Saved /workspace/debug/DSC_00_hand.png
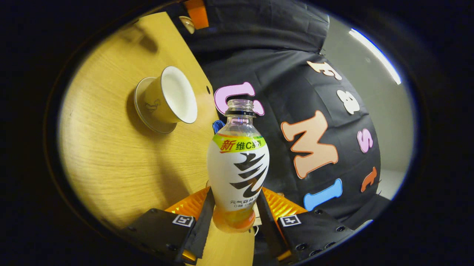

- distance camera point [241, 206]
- 90mm
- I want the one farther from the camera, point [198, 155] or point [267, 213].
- point [198, 155]
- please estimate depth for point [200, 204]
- 89mm
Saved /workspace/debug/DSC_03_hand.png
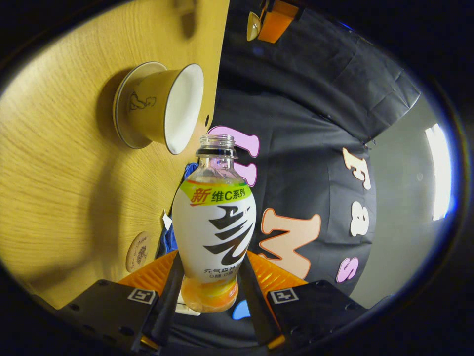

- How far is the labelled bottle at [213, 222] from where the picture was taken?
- 76mm
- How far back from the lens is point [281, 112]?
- 784mm
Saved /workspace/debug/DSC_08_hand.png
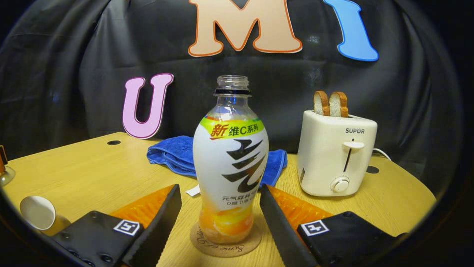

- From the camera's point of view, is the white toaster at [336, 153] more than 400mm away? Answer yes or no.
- no
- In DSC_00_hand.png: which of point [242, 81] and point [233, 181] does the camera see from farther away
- point [242, 81]
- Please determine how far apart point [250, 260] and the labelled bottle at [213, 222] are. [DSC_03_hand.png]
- 63mm
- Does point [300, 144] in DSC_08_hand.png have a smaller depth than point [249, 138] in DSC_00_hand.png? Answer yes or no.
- no
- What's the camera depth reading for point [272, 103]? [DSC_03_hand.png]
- 778mm
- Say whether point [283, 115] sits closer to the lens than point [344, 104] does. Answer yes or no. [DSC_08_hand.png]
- no
